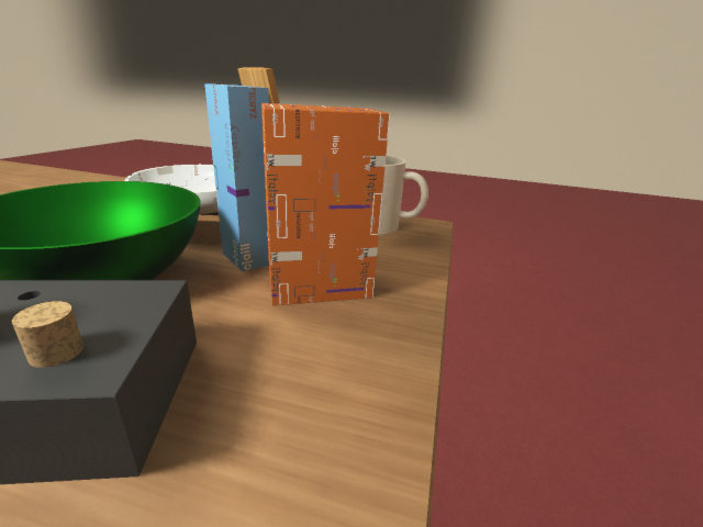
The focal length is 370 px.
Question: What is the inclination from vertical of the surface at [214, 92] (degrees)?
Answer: 0 deg.

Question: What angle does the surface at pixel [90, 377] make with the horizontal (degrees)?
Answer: 0 deg.

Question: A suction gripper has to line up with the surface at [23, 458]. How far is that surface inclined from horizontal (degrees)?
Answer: 90 deg.

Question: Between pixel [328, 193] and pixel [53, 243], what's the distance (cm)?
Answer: 29.9 centimetres.

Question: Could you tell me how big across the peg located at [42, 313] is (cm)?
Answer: 2.3 centimetres.

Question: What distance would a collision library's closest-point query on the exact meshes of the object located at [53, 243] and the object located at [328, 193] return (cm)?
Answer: 6.3 centimetres.

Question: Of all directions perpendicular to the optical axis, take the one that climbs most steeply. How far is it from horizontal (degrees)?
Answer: 64 deg.

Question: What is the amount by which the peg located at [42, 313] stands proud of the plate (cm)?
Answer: 2.3 centimetres.

